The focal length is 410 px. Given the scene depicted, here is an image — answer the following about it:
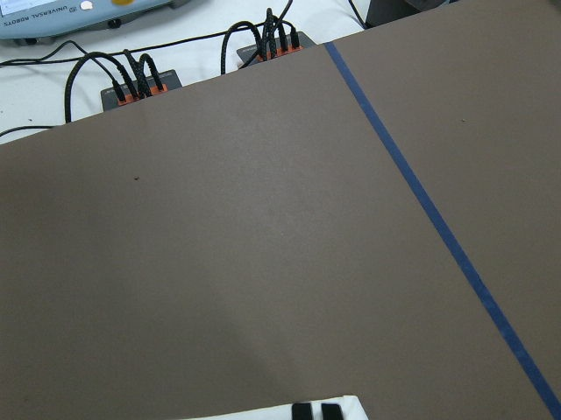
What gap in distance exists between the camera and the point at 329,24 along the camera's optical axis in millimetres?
563

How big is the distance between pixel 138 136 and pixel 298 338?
8.69 inches

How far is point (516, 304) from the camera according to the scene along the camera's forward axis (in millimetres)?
300

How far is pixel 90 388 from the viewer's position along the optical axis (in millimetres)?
273

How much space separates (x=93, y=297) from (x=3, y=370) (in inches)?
2.87

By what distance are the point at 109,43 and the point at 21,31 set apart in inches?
4.07

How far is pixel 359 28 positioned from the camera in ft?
1.83

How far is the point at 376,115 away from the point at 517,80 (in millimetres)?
148

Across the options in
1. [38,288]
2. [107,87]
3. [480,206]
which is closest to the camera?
[38,288]

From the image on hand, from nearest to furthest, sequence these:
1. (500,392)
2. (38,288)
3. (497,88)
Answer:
(500,392) < (38,288) < (497,88)

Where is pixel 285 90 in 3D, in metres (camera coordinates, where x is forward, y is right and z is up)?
(0.383, 0.003, 0.112)

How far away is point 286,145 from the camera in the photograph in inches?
14.05

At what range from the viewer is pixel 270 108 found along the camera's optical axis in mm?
374

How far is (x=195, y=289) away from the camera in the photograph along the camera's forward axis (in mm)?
303

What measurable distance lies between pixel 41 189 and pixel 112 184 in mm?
58

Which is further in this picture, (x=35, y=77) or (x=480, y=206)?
(x=35, y=77)

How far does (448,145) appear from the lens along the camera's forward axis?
35.9 centimetres

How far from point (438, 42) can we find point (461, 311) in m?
0.27

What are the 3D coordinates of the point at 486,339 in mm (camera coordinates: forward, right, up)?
(290, 146, -94)

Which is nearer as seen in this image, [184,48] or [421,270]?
[421,270]

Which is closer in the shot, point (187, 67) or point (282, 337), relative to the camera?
point (282, 337)

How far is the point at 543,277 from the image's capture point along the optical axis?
309 millimetres

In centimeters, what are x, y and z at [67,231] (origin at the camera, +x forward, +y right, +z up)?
(32.0, -16.9, -1.8)
